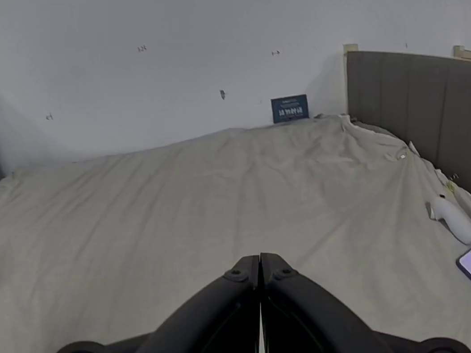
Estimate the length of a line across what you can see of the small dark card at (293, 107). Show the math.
Physical size ≈ 17.6 cm
Endpoints: (272, 111), (307, 106)
Apparent size = √((307 - 272)² + (111 - 106)²) = 35 px
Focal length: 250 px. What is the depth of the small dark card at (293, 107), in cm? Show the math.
Distance = focal length × physical size / apparent size = 250 × 17.6 / 35 = 125.7 cm
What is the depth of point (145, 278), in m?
0.407
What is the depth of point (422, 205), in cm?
47.5
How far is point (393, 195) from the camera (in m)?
0.525
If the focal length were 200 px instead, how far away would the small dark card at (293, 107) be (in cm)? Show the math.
Distance = focal length × physical size / apparent size = 200 × 17.6 / 35 = 100.6 cm
